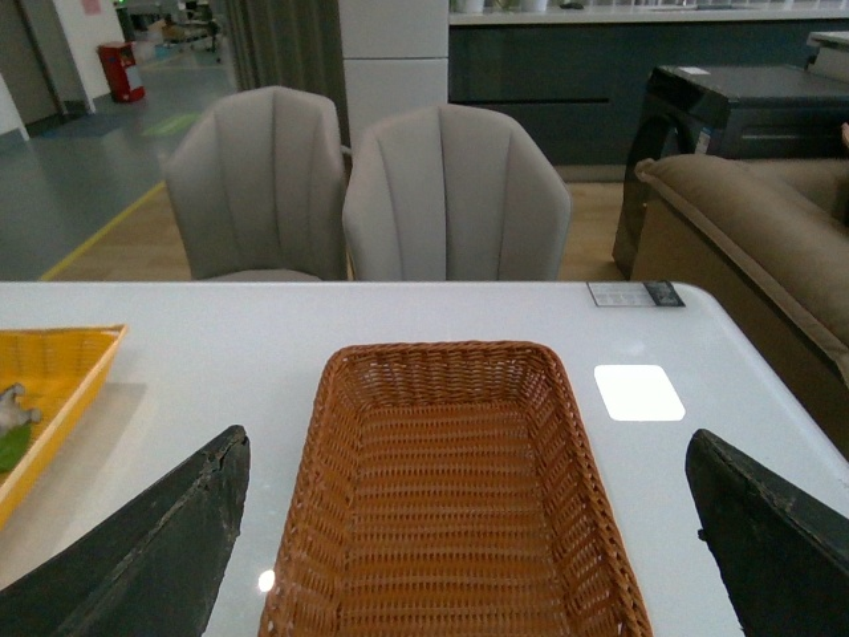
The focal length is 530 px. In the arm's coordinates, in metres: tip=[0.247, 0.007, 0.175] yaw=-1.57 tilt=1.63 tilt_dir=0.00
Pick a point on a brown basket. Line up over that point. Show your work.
Brown basket: pixel (301, 532)
Going straight down, the gripper lands: below the image
Error right in the image ≈ -0.107 m
Error up in the image ≈ 0.198 m
Image right, in the arm's axes = (cos(yaw), sin(yaw)) = (cos(-1.57), sin(-1.57)) = (0.001, -1.000)
Image up, in the arm's axes = (-sin(yaw), cos(yaw)) = (1.000, 0.001)
Move = error right · image right + error up · image up = -0.107 · (0.001, -1.000) + 0.198 · (1.000, 0.001) = (0.198, 0.107) m
New position = tip + move = (0.247, 0.007) + (0.198, 0.107) = (0.445, 0.114) m
Distance to move = √(0.198² + 0.107²) = 0.225 m
Lined up before moving (within 0.02 m)? 0.225 ≥ 0.02, so no
